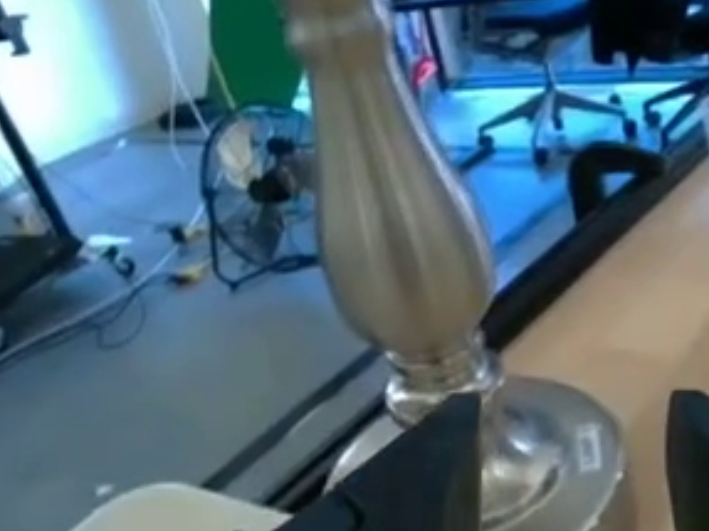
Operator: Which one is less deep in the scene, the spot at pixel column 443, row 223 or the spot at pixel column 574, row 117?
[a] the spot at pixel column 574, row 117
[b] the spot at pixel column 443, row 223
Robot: [b]
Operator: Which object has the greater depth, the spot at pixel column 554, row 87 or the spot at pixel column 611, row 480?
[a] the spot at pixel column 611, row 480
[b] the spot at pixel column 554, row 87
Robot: [b]
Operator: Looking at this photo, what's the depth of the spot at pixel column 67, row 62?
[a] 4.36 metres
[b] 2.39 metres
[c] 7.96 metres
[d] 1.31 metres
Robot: [a]
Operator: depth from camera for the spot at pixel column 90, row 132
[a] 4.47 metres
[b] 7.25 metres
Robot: [a]
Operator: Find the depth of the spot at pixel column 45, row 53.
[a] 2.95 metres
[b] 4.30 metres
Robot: [b]
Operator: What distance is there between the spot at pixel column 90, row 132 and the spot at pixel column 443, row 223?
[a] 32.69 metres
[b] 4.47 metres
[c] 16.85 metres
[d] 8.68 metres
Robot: [b]
